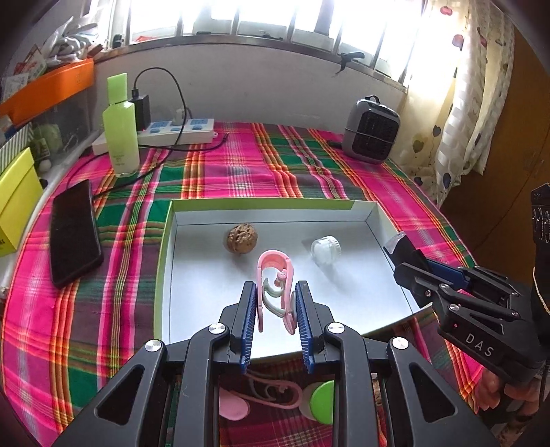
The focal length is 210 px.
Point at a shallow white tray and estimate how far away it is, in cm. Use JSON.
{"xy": [201, 278], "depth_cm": 17.5}
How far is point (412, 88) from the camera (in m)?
0.471
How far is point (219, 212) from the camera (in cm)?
20.8
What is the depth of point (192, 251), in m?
0.191
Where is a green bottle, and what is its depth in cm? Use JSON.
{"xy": [119, 117], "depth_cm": 18.8}
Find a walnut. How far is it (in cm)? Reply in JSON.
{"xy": [243, 236], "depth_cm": 18.5}
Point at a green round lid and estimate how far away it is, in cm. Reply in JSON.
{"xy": [321, 401], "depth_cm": 10.1}
